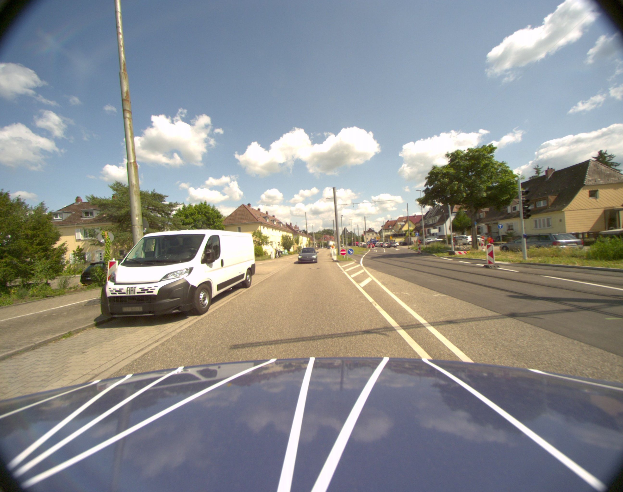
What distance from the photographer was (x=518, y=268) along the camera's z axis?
451 inches

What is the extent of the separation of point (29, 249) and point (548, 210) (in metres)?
45.9

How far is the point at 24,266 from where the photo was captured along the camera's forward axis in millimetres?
9189

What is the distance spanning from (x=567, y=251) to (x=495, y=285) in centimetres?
842

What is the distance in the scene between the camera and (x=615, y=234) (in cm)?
2165

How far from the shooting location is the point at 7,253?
8476 millimetres

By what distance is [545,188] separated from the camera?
30835 millimetres

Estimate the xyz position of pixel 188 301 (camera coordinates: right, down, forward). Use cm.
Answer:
(-267, 114, 470)

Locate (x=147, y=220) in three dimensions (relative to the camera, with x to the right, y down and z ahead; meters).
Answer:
(-19.73, -3.31, 26.07)

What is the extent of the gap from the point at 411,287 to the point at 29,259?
1532 cm

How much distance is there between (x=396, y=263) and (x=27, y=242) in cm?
2135

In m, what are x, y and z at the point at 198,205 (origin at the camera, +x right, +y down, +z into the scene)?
(-19.65, -7.42, 37.65)

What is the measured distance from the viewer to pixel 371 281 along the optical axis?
1013 cm

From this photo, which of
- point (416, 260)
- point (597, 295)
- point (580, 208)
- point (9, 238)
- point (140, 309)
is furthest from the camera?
point (580, 208)

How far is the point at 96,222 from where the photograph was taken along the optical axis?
27821 millimetres

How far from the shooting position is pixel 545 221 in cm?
2796

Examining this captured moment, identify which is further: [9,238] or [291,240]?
[291,240]

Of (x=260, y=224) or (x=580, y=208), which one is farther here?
(x=260, y=224)

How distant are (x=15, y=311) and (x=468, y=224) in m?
52.5

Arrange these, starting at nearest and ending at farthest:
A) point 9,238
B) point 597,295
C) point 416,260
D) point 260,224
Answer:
1. point 597,295
2. point 9,238
3. point 416,260
4. point 260,224

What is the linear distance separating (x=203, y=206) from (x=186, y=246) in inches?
1369

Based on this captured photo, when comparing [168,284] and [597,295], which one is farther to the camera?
[597,295]

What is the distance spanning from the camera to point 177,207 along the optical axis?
31182 mm
